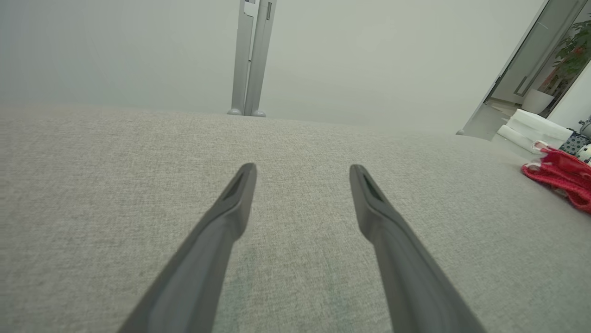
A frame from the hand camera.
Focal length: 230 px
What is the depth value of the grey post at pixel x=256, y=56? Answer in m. 0.548m
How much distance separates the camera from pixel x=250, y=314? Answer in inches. 4.3in
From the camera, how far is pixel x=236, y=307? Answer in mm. 110mm
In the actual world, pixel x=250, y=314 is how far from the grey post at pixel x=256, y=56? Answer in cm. 56.1cm
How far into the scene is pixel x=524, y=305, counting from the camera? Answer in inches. 5.9in
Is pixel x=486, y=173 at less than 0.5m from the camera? yes
